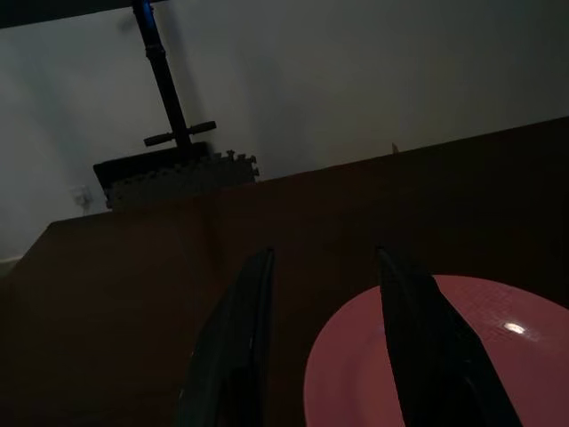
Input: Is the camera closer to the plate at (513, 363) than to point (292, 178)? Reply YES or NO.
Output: YES
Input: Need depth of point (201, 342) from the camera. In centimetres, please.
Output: 7.0 cm
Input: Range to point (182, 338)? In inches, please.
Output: 11.7 in
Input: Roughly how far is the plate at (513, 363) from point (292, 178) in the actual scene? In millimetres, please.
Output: 355 mm
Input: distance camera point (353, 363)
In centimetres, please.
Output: 24.3 cm
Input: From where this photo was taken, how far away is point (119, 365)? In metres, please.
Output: 0.283 m
